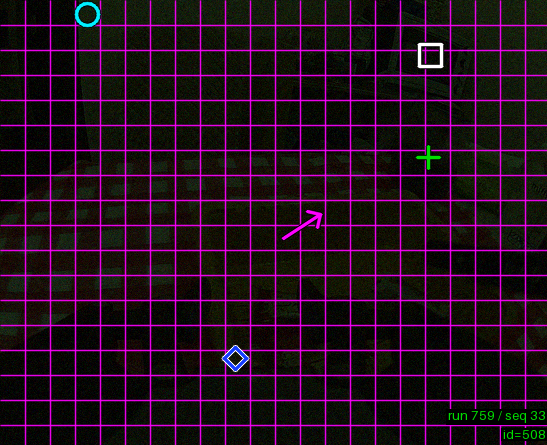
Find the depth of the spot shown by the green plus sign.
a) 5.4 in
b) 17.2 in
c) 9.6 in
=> b
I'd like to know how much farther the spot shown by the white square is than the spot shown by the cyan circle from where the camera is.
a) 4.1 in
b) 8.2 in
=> b
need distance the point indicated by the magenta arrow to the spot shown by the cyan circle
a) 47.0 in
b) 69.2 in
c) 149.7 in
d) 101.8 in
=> a
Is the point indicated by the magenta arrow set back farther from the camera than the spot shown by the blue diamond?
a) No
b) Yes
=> b
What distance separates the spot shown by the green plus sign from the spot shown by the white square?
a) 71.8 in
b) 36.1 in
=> b
